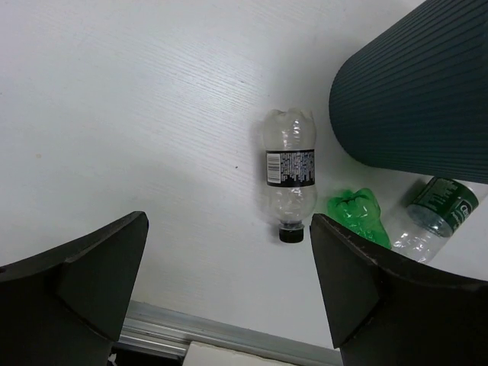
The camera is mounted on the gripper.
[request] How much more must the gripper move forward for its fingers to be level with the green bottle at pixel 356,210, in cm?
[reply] Approximately 12.1 cm
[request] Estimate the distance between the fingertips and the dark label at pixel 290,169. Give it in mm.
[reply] Approximately 191 mm
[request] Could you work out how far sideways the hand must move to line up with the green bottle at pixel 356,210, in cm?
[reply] 14.5 cm right
